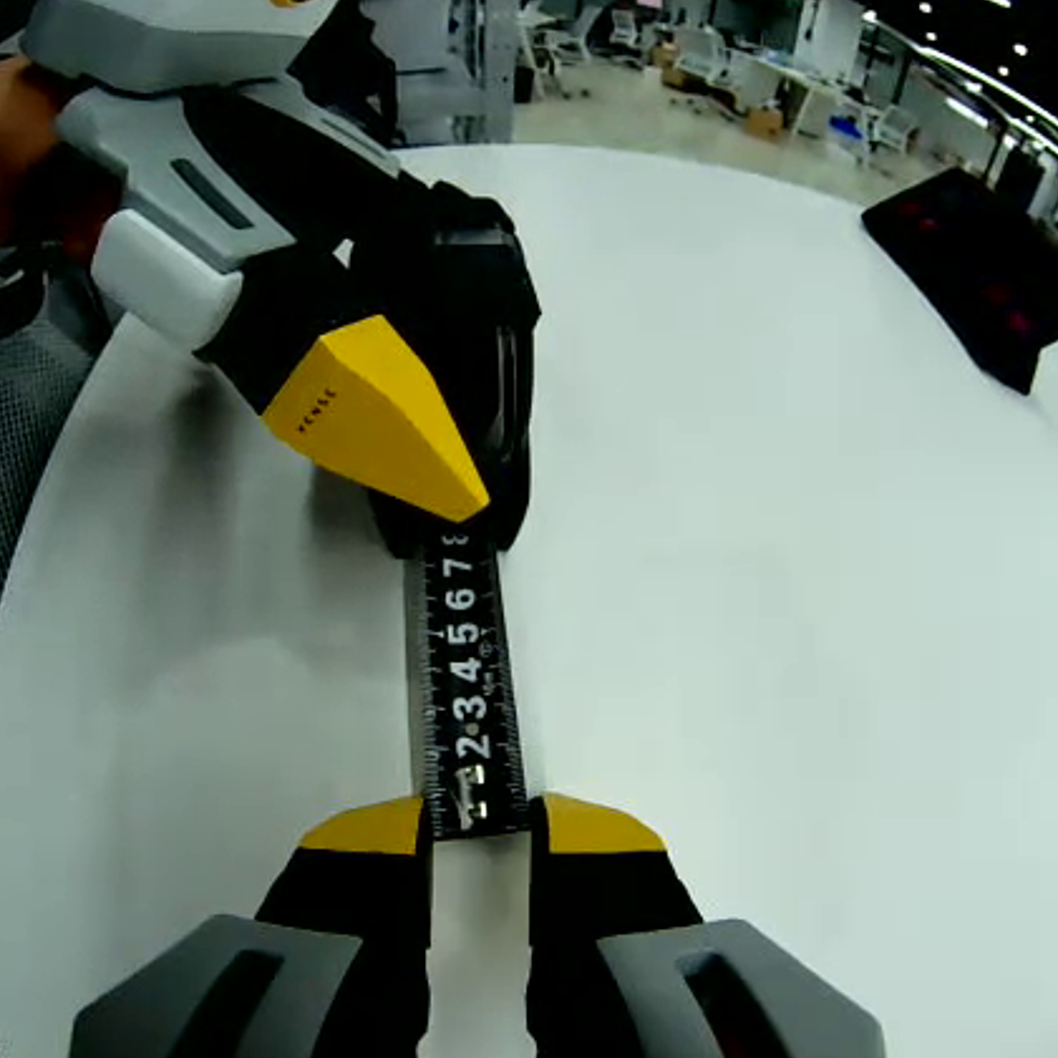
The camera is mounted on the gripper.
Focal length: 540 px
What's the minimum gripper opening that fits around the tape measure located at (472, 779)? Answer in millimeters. Just about 23 mm.
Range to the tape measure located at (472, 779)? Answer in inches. 4 in.
